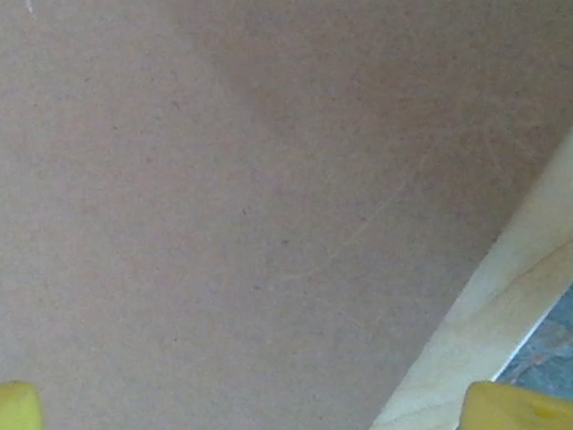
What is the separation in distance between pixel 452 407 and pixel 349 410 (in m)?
0.03

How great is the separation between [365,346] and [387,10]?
7.1 centimetres

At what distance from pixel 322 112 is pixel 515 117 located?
0.03 m

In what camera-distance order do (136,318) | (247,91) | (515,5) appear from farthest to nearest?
(136,318) > (247,91) > (515,5)

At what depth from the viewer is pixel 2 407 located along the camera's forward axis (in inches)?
3.11

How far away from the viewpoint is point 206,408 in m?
0.16

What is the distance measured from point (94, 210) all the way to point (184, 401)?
60mm

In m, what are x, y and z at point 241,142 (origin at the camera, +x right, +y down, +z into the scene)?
(-0.010, -0.015, 0.120)

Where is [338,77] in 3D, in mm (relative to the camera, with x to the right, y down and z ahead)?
(10, -26, 107)

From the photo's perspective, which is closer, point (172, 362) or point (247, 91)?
point (247, 91)

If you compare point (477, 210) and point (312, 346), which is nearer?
point (477, 210)

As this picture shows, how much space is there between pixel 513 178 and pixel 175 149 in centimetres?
7.0

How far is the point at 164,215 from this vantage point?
136 mm

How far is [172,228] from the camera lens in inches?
5.38

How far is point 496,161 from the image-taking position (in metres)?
0.10

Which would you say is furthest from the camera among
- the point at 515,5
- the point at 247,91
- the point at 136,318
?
the point at 136,318

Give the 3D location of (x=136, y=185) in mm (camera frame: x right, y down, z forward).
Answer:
(-36, -7, 136)

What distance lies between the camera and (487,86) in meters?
0.10

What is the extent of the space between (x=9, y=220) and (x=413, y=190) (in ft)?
0.38

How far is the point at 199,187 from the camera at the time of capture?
0.423 feet

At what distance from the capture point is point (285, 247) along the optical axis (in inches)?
4.98

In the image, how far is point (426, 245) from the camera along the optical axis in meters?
0.11
